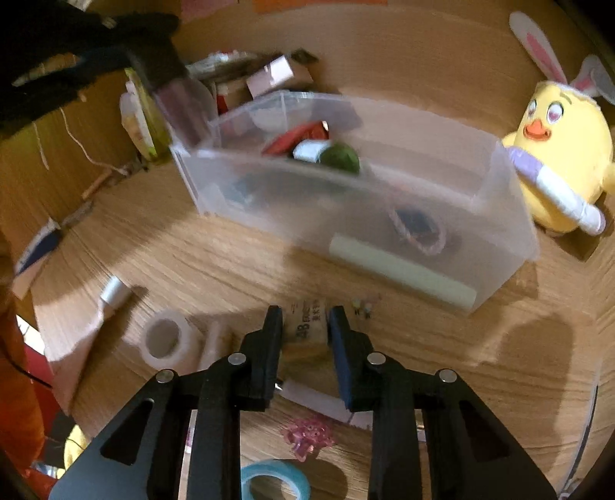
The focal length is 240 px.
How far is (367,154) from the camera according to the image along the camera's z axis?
0.249 m

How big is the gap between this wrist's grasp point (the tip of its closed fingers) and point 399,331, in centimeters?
5.9

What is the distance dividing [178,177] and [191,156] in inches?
6.19

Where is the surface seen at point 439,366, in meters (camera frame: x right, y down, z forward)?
(0.081, 0.066, 0.113)

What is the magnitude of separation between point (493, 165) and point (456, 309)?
152 millimetres

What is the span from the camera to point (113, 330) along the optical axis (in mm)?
143

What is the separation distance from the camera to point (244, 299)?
0.157m

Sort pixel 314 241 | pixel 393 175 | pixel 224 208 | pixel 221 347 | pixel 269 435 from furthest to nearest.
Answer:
1. pixel 393 175
2. pixel 224 208
3. pixel 314 241
4. pixel 221 347
5. pixel 269 435

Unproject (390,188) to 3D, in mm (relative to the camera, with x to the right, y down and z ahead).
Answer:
(40, -30, 101)

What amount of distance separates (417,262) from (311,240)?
0.074 m

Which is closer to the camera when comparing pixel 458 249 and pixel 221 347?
pixel 458 249

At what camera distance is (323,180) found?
0.376 ft

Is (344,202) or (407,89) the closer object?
(344,202)

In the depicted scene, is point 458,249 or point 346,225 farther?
point 346,225

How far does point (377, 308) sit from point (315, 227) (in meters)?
0.065

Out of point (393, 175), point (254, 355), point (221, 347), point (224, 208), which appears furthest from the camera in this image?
point (393, 175)

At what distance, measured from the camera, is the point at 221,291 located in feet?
0.533

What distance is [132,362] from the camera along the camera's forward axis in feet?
0.416

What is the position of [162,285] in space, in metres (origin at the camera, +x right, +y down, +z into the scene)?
(-0.116, 0.025, 0.170)

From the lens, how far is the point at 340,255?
162 millimetres

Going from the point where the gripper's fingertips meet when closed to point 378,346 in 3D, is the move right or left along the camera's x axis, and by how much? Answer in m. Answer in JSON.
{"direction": "right", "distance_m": 0.043}

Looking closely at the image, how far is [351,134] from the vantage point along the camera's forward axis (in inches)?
9.41

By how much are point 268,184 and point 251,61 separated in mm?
264

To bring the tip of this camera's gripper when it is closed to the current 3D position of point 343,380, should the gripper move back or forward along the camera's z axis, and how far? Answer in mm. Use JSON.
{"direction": "back", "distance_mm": 55}

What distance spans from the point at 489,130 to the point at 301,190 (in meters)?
0.317

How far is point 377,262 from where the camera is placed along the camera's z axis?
0.145m

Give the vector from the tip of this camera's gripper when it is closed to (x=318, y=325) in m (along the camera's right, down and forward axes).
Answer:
(0.007, -0.002, -0.014)
